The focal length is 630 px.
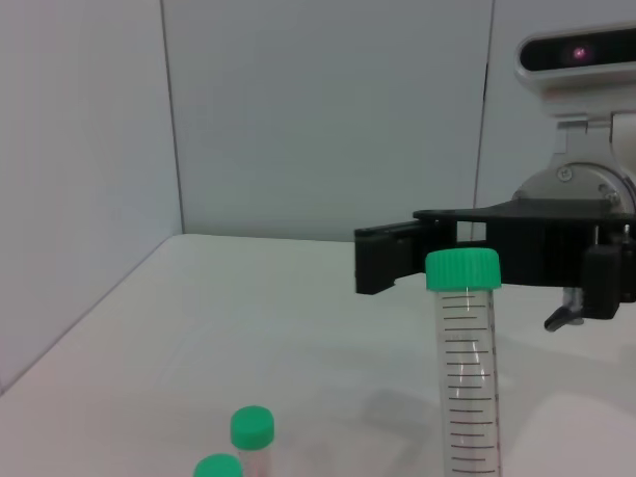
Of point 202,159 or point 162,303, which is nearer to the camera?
point 162,303

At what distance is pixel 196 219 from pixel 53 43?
0.33 m

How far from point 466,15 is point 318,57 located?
0.532 ft

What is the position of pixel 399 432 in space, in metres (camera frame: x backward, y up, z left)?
(-0.468, -0.143, -0.060)

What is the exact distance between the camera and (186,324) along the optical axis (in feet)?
1.98

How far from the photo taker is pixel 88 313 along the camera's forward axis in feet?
2.01

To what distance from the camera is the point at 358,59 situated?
702 mm

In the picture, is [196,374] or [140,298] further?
[140,298]

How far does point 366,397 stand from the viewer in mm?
505

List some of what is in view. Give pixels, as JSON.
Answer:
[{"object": "held tube", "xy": [467, 392]}]

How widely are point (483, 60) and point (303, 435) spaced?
44.2 centimetres

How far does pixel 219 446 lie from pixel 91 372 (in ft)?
0.47

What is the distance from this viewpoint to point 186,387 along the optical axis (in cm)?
51.2

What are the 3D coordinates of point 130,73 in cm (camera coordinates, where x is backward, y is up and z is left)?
(-64.8, 16.9, 19.1)

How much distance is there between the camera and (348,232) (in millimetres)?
794

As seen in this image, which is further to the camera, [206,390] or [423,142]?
[423,142]

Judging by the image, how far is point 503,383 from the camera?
52.9 centimetres

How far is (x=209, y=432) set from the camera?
462 millimetres
